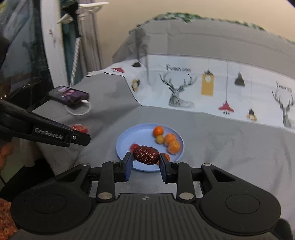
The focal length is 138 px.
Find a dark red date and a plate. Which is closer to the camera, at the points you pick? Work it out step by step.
Dark red date: at (145, 154), depth: about 13.9 cm
Plate: at (125, 140), depth: about 43.1 cm
Depths: 13.9 < 43.1
Closer to the camera: dark red date
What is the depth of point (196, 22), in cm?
54.5
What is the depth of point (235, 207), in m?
0.04
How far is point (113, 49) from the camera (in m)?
0.97
